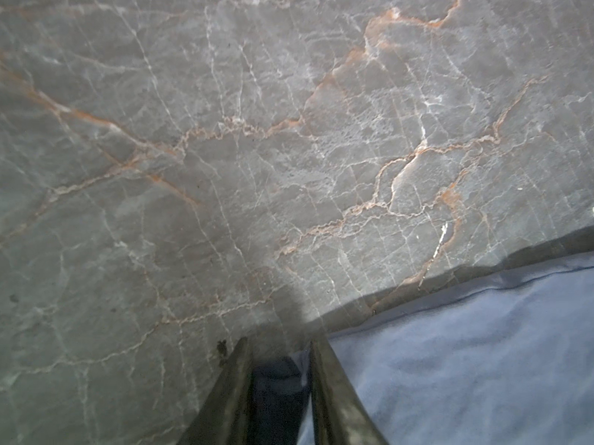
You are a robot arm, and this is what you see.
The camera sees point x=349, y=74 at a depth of 5 in.
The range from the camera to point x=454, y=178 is 5 in.
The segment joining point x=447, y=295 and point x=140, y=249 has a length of 5 in.
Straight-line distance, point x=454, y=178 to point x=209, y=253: 5 in.
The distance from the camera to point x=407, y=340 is 4 in.
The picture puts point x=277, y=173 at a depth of 4 in.
